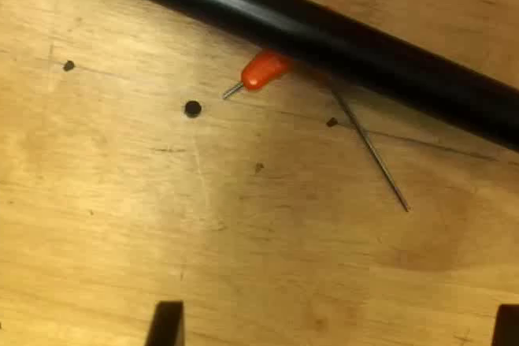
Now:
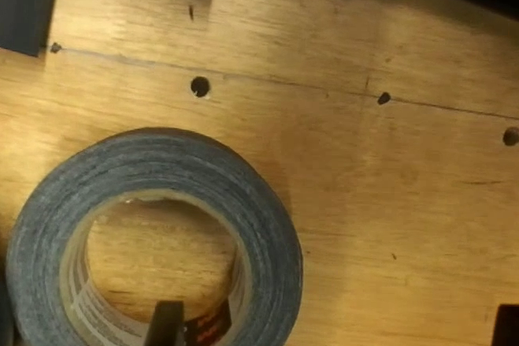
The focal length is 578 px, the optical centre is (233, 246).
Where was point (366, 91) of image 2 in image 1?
[51, 58]
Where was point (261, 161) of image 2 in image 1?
out of view
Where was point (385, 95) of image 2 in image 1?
[69, 63]
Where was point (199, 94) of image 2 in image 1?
out of view
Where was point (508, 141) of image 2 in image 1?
[189, 113]
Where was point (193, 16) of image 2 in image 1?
out of view
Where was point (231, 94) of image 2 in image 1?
out of view
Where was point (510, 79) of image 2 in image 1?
[186, 56]
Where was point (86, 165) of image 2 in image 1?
out of view
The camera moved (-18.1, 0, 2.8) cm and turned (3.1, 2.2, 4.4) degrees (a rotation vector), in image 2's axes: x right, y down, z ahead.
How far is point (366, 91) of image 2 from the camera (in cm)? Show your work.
In image 1: (51, 58)
Lens distortion: small
With the camera's turn undone = (51, 58) rotated by (-3.1, -2.2, -4.4) degrees = (17, 105)
Shift in x = 17 − 366 = -349 px
Pixels from centre = 17 − 233 = -216 px
Depth = (focal length × move right − pixels from centre × move ahead) ÷ shift = (578 × (-18.1) − (-216) × 2.8) ÷ (-349) = (-10461.8 − (-604.8)) ÷ (-349) = -9857 ÷ (-349) = 28.2 cm
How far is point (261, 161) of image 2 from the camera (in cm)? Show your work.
In image 1: out of view, so can't triangulate
Depth ≈ 28.9 cm
